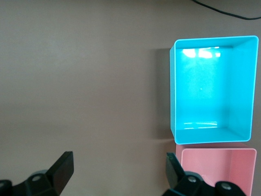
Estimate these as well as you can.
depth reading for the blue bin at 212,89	56.5 cm
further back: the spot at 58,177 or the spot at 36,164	The spot at 36,164
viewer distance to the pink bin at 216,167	61.4 cm
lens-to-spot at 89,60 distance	55.2 cm
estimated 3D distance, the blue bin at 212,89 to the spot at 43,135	65.2 cm
